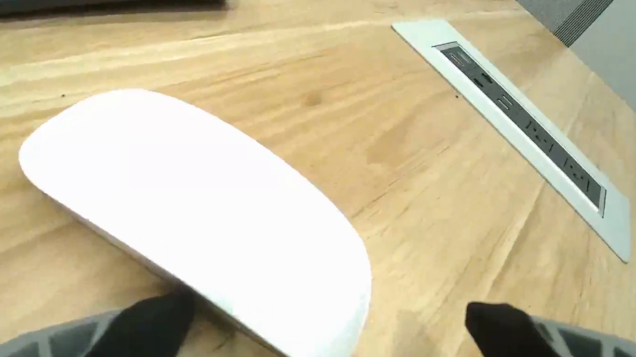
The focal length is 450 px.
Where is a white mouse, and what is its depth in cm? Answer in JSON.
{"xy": [178, 188], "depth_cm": 11.9}
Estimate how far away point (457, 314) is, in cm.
17.5
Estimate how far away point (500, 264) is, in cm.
21.3
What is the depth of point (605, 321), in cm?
23.3
